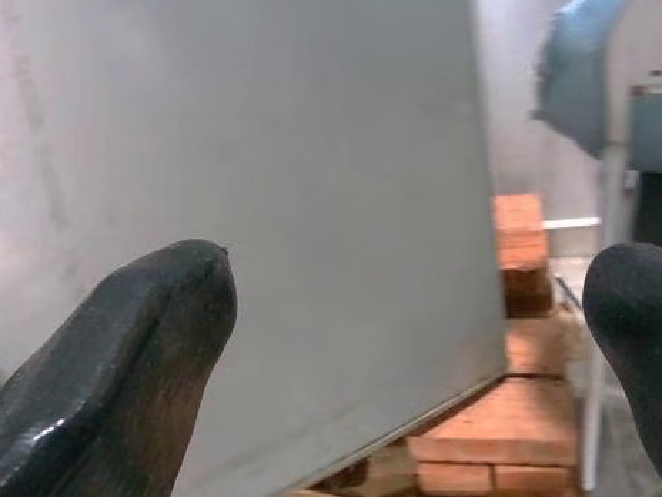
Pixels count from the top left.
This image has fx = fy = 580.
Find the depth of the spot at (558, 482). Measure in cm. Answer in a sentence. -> Measured from the camera, the spot at (558, 482) is 76.9 centimetres away.
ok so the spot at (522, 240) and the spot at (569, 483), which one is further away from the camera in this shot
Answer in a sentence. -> Of the spot at (522, 240) and the spot at (569, 483), the camera is farther from the spot at (522, 240).
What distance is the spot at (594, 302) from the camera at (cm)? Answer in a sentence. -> Relative to the camera, the spot at (594, 302) sits at a depth of 9.5 centimetres.
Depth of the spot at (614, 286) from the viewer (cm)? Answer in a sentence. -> The scene depth at the spot at (614, 286) is 9.0 centimetres.
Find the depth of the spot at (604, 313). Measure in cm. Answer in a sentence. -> The camera is separated from the spot at (604, 313) by 9.2 centimetres.
